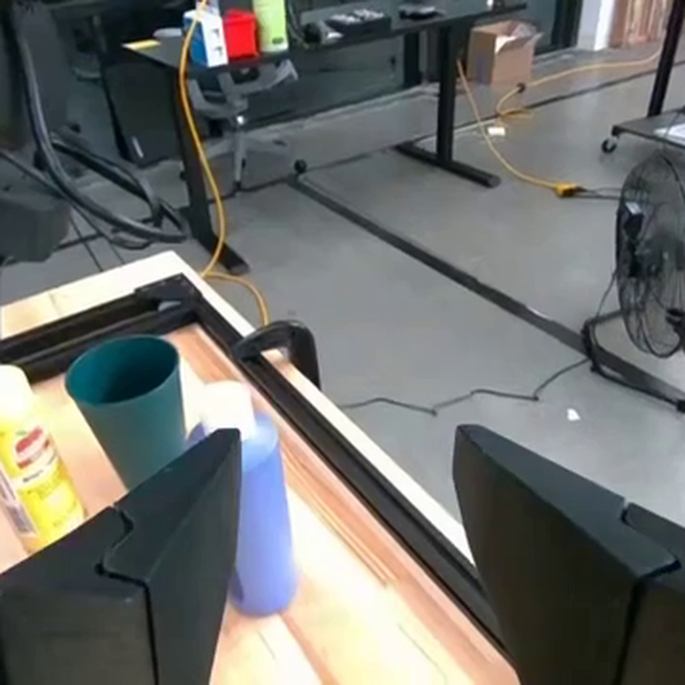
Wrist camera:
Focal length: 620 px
A person facing toward the camera: which side of the yellow bottle seen at 6,434 is the blue bottle seen at 263,583 on for them, right or left?
left
If I tell you to grab whichever is farther right in the image, which do you take, the blue bottle seen at 263,583 or the yellow bottle seen at 6,434?
the blue bottle
If the photo were read like a map with north at the top, which of the yellow bottle seen at 6,434 or the blue bottle seen at 263,583 would be further south?
the blue bottle
